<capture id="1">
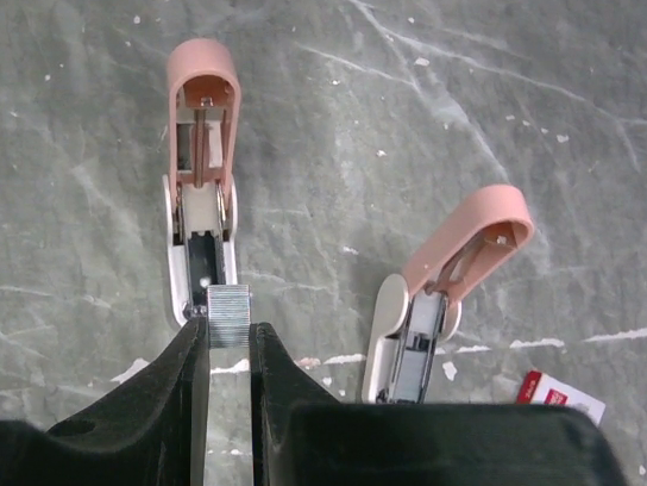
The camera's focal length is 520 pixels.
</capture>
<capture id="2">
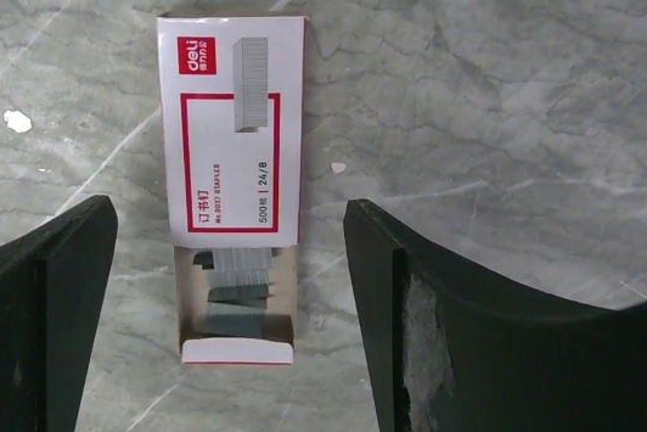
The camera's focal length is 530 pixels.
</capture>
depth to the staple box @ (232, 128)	0.145 m.
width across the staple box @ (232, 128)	0.038 m.
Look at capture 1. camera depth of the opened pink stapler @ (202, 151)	0.185 m.
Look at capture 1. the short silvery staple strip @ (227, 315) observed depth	0.150 m.
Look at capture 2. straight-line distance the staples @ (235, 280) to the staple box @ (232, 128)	0.056 m.
